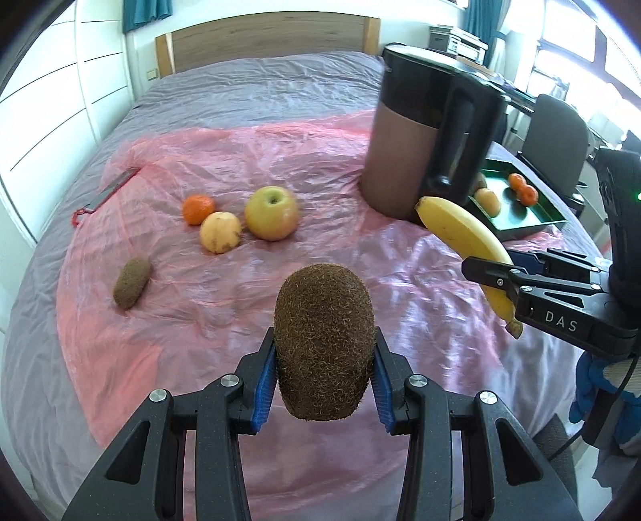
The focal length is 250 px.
<question>From the camera's view, which side of the kiwi faces away from the mandarin @ [198, 209], left or right, so a sideways reach there won't hit the mandarin @ [198, 209]?</question>
<answer>Right.</answer>
<question>To set a block down between the kiwi and the mandarin @ [198, 209] in the image, which side of the kiwi should it go on, left or right?</question>
<answer>Left.</answer>
<question>If a robot cleared objects in order of distance from the camera, nearest first, would the apple be cleared before the kiwi?</question>
<answer>No.</answer>
